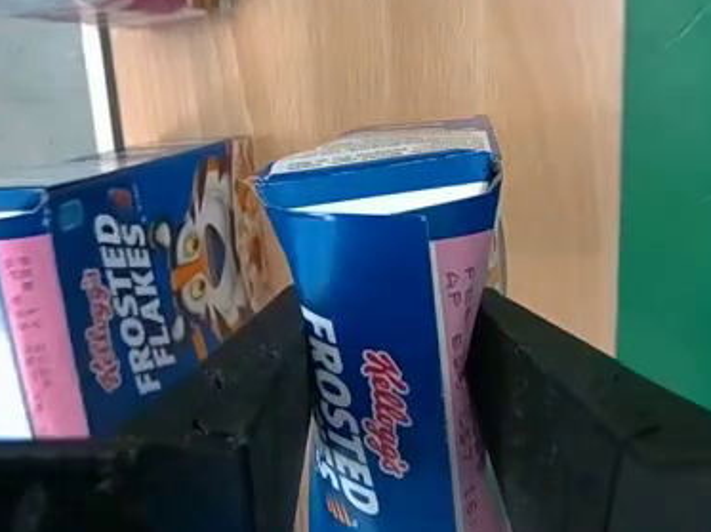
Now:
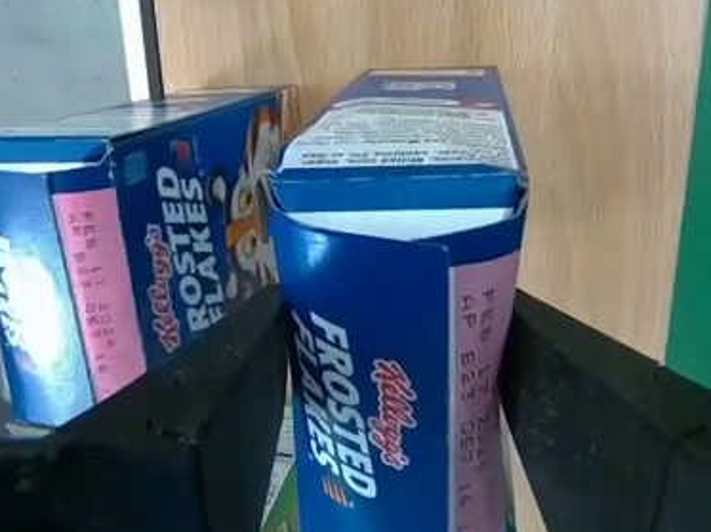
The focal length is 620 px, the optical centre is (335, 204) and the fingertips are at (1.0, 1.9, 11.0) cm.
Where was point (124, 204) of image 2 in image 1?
[60, 250]
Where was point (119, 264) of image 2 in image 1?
[55, 306]
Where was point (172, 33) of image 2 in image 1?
[131, 91]
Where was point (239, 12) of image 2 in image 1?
[192, 69]
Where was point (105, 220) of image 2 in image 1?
[41, 264]
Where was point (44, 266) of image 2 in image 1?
out of view
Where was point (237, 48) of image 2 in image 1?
[192, 104]
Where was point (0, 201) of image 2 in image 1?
out of view
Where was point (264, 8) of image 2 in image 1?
[215, 65]
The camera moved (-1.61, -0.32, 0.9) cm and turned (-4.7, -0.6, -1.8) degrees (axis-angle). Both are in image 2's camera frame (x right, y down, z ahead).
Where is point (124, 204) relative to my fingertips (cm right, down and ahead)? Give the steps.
Same point in image 1: (60, 250)
Lens distortion: small
Without the rotation = (60, 250) rotated by (4.7, 0.6, 1.8) degrees = (68, 190)
Parallax in x = 68 − 124 = -56 px
Pixels from centre = 68 − 335 = -267 px
Depth = (focal length × move right − pixels from centre × move ahead) ÷ parallax = (620 × (-1.61) − (-267) × 0.9) ÷ (-56) = (-998.2 − (-240.3)) ÷ (-56) = -757.9 ÷ (-56) = 13.5 cm
Right of the camera = (x − centre x) × depth ÷ focal length = (124 − 335) × 13.5 ÷ 620 = -4.6 cm
Down from the camera = (y − centre y) × depth ÷ focal length = (204 − 204) × 13.5 ÷ 620 = 0.0 cm
Offset = (right, down, depth) − fingertips = (-4.6, 0.0, 13.5) − (1.0, 1.9, 11.0) = (-5.6, -1.9, 2.5) cm
Between the fingers? no
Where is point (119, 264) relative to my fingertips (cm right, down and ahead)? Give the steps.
Same point in image 1: (55, 306)
Lens distortion: small
Without the rotation = (55, 306) rotated by (4.7, 0.6, 1.8) degrees = (63, 245)
Parallax in x = 63 − 119 = -56 px
Pixels from centre = 63 − 335 = -272 px
Depth = (focal length × move right − pixels from centre × move ahead) ÷ parallax = (620 × (-1.61) − (-272) × 0.9) ÷ (-56) = (-998.2 − (-244.8)) ÷ (-56) = -753.4 ÷ (-56) = 13.5 cm
Right of the camera = (x − centre x) × depth ÷ focal length = (119 − 335) × 13.5 ÷ 620 = -4.7 cm
Down from the camera = (y − centre y) × depth ÷ focal length = (264 − 204) × 13.5 ÷ 620 = 1.3 cm
Offset = (right, down, depth) − fingertips = (-4.7, 1.3, 13.5) − (1.0, 1.9, 11.0) = (-5.7, -0.6, 2.5) cm
Between the fingers? no
